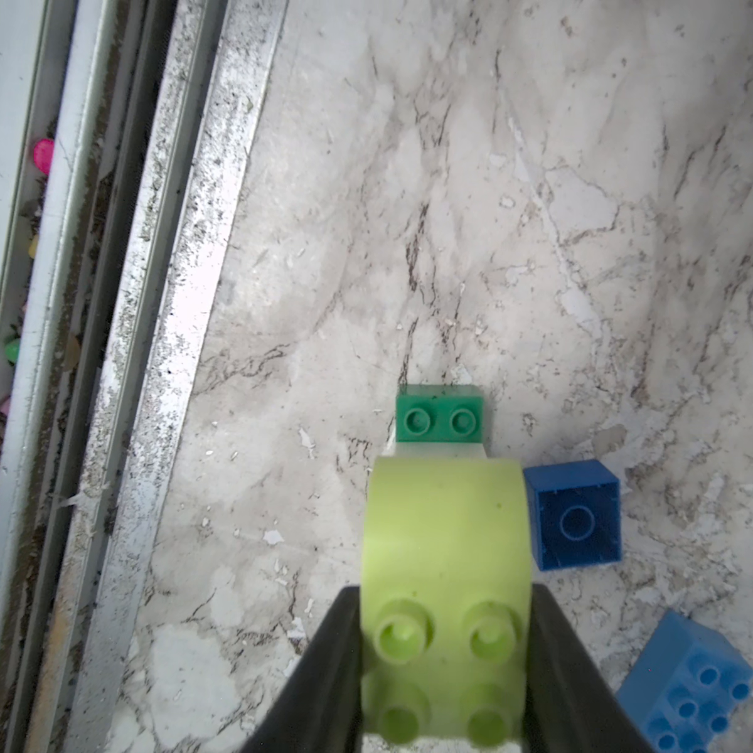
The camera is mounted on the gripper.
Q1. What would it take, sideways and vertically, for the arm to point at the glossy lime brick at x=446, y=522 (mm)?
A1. right: 2, up: 28

